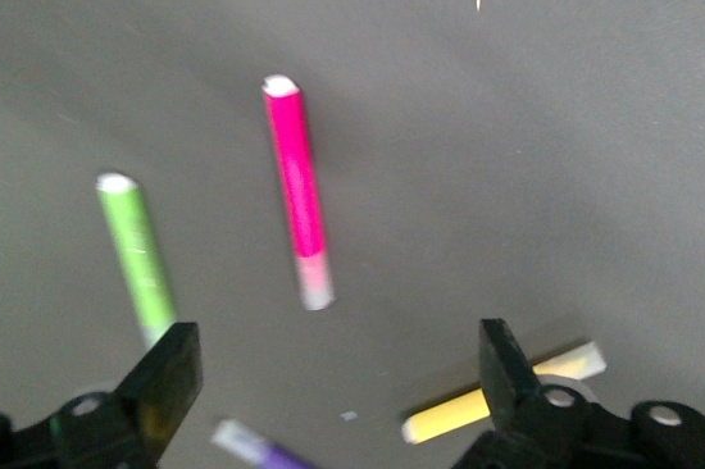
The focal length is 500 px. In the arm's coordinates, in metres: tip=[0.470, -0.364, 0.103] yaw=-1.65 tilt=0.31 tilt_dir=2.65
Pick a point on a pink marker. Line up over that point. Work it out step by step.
Pink marker: at (299, 190)
Going straight down, the gripper lands at: (379, 207)
Gap right in the image ≈ -0.040 m
Gap up in the image ≈ 0.014 m
Image right, in the arm's axes = (cos(yaw), sin(yaw)) = (cos(-1.65), sin(-1.65)) = (-0.079, -0.997)
Image up, in the arm's axes = (-sin(yaw), cos(yaw)) = (0.997, -0.079)
Move = gap right * image right + gap up * image up = -0.040 * (-0.079, -0.997) + 0.014 * (0.997, -0.079) = (0.017, 0.039) m
Target = tip + move = (0.470, -0.364) + (0.017, 0.039) = (0.487, -0.325) m
Distance to move = sqrt(0.017^2 + 0.039^2) = 0.043 m
Lined up before the move (within 0.02 m)? 0.043 >= 0.02, so no
